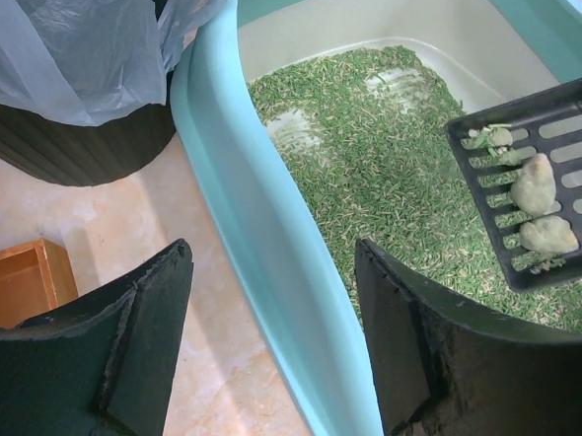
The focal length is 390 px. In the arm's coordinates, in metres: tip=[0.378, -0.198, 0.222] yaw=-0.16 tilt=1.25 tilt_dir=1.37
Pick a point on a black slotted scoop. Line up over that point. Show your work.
Black slotted scoop: pixel (545, 119)
Going straight down, the gripper lands at: (260, 290)
Gap right in the image ≈ 0.156 m
Gap up in the image ≈ 0.084 m
Image right, in the arm's axes = (cos(yaw), sin(yaw)) = (cos(-0.16), sin(-0.16)) = (0.987, -0.159)
Image up, in the arm's axes = (-sin(yaw), cos(yaw)) = (0.159, 0.987)
Move = gap right × image right + gap up × image up = 0.156 × (0.987, -0.159) + 0.084 × (0.159, 0.987) = (0.167, 0.058) m
New position = tip + move = (0.378, -0.198) + (0.167, 0.058) = (0.545, -0.140) m
Distance to move = √(0.167² + 0.058²) = 0.177 m
Lined up to begin with (within 0.02 m)? 0.177 ≥ 0.02, so no
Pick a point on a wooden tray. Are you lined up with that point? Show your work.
Wooden tray: pixel (6, 287)
Going straight down, the gripper lands at: (260, 290)
Gap right in the image ≈ -0.206 m
Gap up in the image ≈ 0.012 m
Image right, in the arm's axes = (cos(yaw), sin(yaw)) = (cos(-0.16), sin(-0.16)) = (0.987, -0.159)
Image up, in the arm's axes = (-sin(yaw), cos(yaw)) = (0.159, 0.987)
Move = gap right × image right + gap up × image up = -0.206 × (0.987, -0.159) + 0.012 × (0.159, 0.987) = (-0.201, 0.045) m
New position = tip + move = (0.378, -0.198) + (-0.201, 0.045) = (0.177, -0.153) m
Distance to move = √((-0.201)² + 0.045²) = 0.206 m
Lined up (within 0.02 m)? 0.206 ≥ 0.02, so no
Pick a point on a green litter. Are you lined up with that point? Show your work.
Green litter: pixel (355, 119)
Going straight down, the gripper lands at: (260, 290)
Gap right in the image ≈ 0.101 m
Gap up in the image ≈ 0.186 m
Image right, in the arm's axes = (cos(yaw), sin(yaw)) = (cos(-0.16), sin(-0.16)) = (0.987, -0.159)
Image up, in the arm's axes = (-sin(yaw), cos(yaw)) = (0.159, 0.987)
Move = gap right × image right + gap up × image up = 0.101 × (0.987, -0.159) + 0.186 × (0.159, 0.987) = (0.129, 0.168) m
New position = tip + move = (0.378, -0.198) + (0.129, 0.168) = (0.507, -0.030) m
Distance to move = √(0.129² + 0.168²) = 0.212 m
Lined up (within 0.02 m)? 0.212 ≥ 0.02, so no
